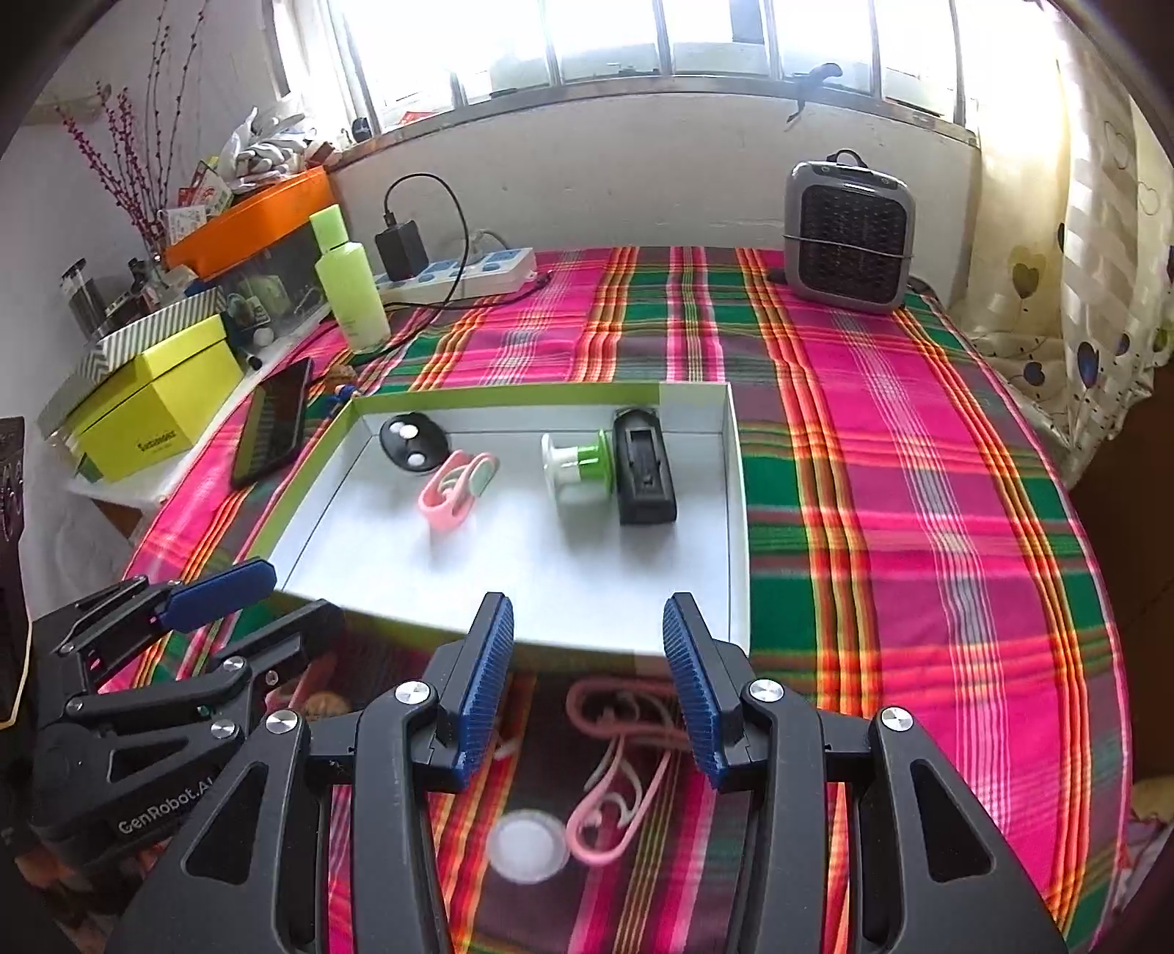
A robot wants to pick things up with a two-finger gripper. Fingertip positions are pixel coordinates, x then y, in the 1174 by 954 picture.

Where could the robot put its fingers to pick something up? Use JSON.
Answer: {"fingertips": [[520, 471], [649, 503]]}

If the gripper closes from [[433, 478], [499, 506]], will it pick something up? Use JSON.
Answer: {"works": true}

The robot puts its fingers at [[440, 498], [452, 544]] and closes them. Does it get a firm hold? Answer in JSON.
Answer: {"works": false, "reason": "finger_hits_object"}

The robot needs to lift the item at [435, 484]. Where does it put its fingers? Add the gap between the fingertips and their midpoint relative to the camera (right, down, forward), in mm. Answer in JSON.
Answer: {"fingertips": [[419, 517], [474, 522]], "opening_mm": 34, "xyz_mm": [-72, 14, 230]}

